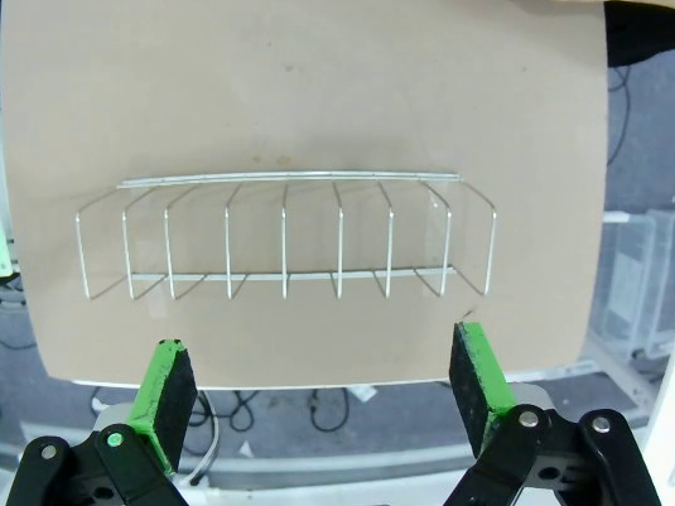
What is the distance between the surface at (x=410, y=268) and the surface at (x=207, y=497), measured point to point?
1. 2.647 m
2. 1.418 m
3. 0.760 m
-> 2
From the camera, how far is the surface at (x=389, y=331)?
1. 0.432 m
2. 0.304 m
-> 1
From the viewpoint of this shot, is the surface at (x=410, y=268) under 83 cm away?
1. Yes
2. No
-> 1
